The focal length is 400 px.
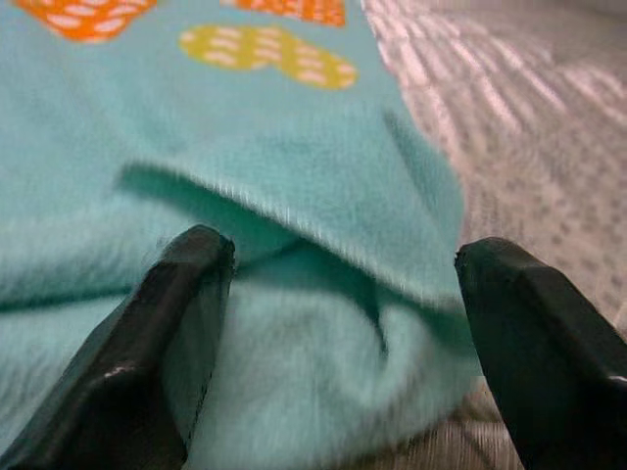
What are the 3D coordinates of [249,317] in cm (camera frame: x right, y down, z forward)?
(-1.6, 2.2, 10.4)

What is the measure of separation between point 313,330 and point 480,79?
1.192 ft

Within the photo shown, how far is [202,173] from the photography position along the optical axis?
0.110 metres

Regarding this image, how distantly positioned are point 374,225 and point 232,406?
59 millimetres

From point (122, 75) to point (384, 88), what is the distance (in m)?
0.171

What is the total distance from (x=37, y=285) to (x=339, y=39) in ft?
1.070

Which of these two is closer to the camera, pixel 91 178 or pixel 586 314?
pixel 586 314

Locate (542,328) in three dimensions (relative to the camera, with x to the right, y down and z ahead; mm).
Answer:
(37, 15, 65)

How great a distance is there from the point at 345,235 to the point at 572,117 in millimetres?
358

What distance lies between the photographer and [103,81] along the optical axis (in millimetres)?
189

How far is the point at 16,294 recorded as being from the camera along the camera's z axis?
3.67 inches

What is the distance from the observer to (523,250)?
3.46 inches

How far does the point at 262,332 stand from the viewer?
4.03 inches

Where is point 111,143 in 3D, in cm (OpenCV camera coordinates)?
(-7.6, -3.4, 15.2)

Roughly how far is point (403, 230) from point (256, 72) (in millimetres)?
176

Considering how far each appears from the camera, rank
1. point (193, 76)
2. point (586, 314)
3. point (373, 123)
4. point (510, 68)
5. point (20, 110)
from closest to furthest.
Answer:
1. point (586, 314)
2. point (373, 123)
3. point (20, 110)
4. point (193, 76)
5. point (510, 68)

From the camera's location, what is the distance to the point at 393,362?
10.4 cm

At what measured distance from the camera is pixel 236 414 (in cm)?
9.0

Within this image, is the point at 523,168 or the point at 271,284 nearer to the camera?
the point at 271,284

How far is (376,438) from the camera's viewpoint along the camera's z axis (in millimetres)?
99

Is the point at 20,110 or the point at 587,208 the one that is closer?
the point at 20,110

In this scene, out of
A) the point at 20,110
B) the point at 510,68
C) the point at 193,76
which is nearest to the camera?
the point at 20,110

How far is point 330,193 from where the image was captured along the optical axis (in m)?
0.111
